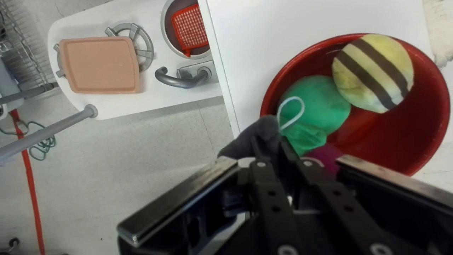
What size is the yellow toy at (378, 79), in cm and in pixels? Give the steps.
Actual span ≈ 5.9 cm
Edges: (352, 41), (396, 106)
Apparent span = √((396 − 352)² + (106 − 41)²) = 78 px
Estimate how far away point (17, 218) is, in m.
1.733
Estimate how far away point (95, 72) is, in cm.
70.9
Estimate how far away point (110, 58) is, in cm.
68.5
